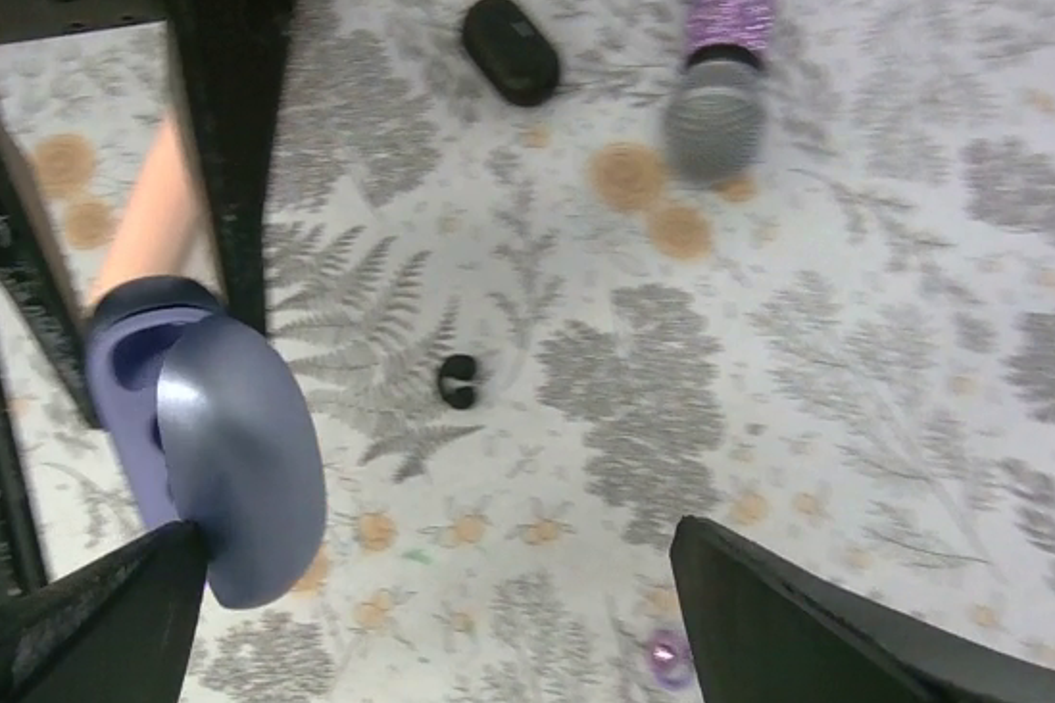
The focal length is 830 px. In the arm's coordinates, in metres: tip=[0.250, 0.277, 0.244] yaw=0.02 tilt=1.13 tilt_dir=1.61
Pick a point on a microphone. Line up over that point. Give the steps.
Microphone: pixel (713, 110)
Going straight down, the gripper lands at: (477, 609)
Error right in the image ≈ 0.115 m
Error up in the image ≈ 0.222 m
Image right, in the arm's axes = (cos(yaw), sin(yaw)) = (cos(0.02), sin(0.02)) = (1.000, 0.020)
Image up, in the arm's axes = (-sin(yaw), cos(yaw)) = (-0.020, 1.000)
Move = error right * image right + error up * image up = 0.115 * (1.000, 0.020) + 0.222 * (-0.020, 1.000) = (0.111, 0.224) m
New position = tip + move = (0.250, 0.277) + (0.111, 0.224) = (0.361, 0.501) m
Distance to move = sqrt(0.111^2 + 0.224^2) = 0.250 m
Lined up before moving (within 0.02 m)? 0.250 >= 0.02, so no
